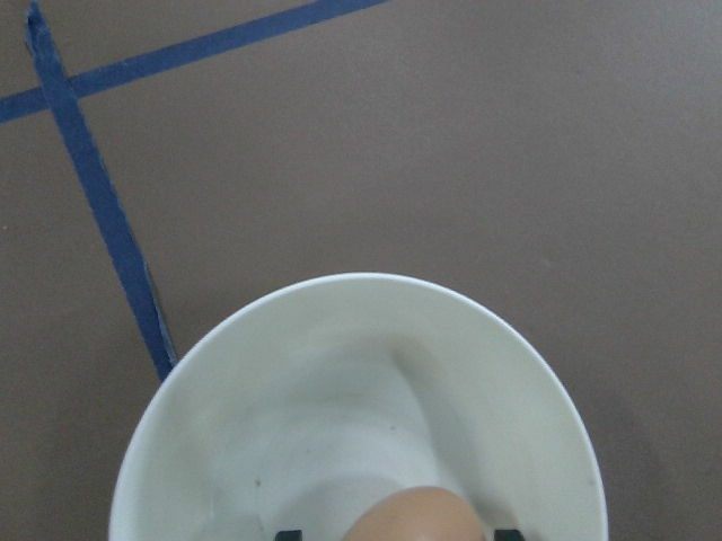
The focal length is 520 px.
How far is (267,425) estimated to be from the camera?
6.59 inches

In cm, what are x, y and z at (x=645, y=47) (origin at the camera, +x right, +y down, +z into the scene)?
(12.9, -10.3, 23.7)

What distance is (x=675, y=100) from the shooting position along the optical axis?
23.1 cm

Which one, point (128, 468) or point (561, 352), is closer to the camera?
point (128, 468)

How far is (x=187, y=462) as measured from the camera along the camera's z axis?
15.0 centimetres

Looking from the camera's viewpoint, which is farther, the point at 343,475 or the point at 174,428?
the point at 343,475

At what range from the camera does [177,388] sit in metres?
0.13

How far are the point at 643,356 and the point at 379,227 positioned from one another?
0.11m

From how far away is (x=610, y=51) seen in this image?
0.23 meters

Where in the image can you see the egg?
(417,517)

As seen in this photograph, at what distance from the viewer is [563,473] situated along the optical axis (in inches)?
6.03

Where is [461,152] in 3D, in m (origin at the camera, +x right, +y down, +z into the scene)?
(0.040, -0.048, 0.208)

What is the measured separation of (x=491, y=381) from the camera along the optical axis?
0.530 feet

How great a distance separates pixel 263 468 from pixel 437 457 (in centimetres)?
5.7

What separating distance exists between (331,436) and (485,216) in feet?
0.33

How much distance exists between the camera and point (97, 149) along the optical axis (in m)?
0.19

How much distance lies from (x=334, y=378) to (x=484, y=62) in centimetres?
14.6

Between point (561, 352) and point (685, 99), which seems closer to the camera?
point (561, 352)
